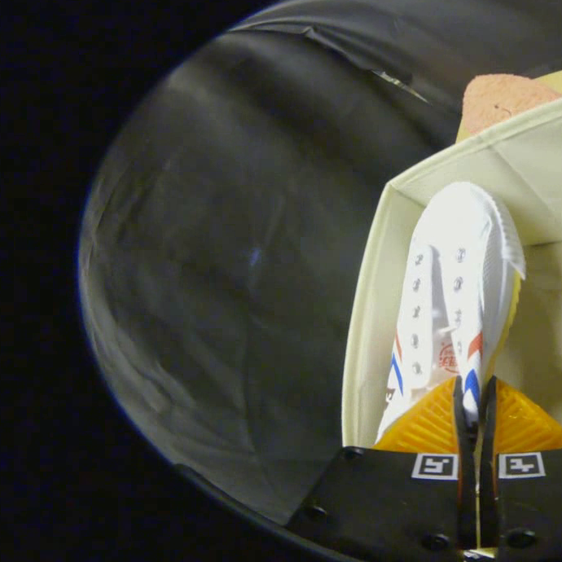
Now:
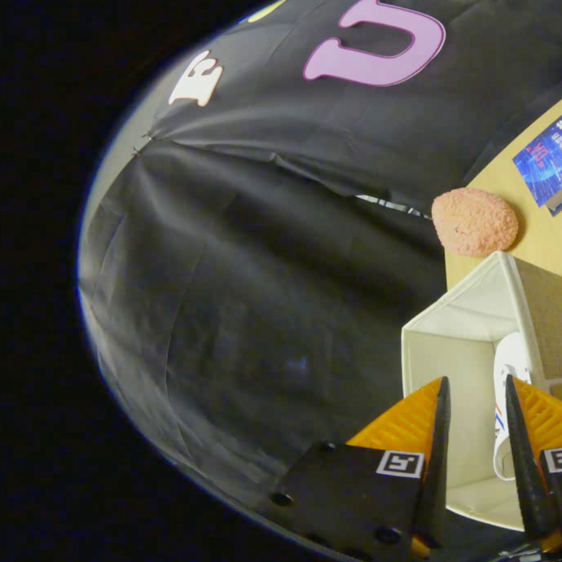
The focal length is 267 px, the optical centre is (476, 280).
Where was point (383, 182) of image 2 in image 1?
[411, 66]
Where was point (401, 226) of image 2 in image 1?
[412, 110]
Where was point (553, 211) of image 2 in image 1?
out of view
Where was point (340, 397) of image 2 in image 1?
[269, 290]
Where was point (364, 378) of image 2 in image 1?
[304, 271]
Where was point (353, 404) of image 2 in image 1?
[281, 303]
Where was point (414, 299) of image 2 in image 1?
hidden
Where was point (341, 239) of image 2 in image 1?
[340, 105]
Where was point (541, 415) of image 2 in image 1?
on the gripper
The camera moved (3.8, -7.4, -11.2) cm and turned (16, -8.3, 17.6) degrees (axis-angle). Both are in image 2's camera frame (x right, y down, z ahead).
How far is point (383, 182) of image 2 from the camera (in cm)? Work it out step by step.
Match in image 1: (411, 66)
Lens distortion: too large to triangulate
Estimated depth ≈ 71.1 cm
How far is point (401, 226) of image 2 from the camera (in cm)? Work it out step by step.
Match in image 1: (412, 110)
Lens distortion: too large to triangulate
Estimated depth ≈ 74.9 cm
